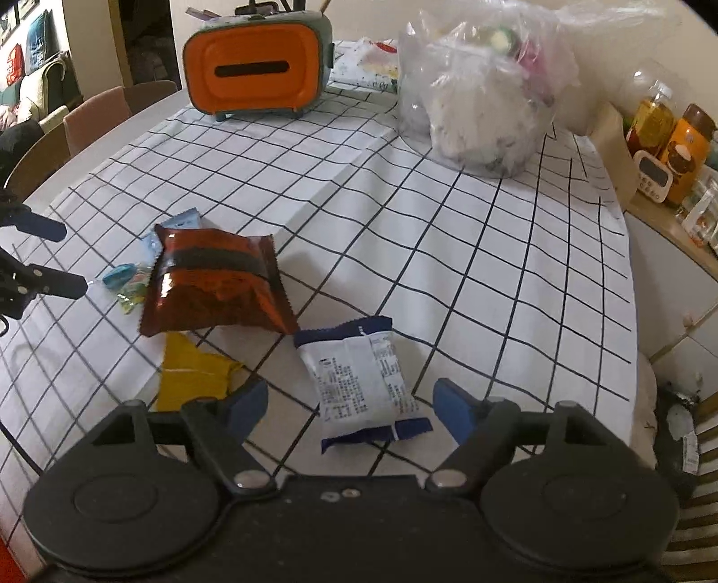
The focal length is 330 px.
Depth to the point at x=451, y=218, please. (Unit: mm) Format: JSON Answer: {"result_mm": 301}
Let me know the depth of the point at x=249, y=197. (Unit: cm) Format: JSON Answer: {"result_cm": 30.2}
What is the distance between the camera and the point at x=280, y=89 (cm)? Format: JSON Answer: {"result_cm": 36.1}
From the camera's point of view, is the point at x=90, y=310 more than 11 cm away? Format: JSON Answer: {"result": true}
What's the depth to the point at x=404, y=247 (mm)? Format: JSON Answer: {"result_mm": 275}
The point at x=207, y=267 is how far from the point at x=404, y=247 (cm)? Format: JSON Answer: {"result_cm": 16.0}
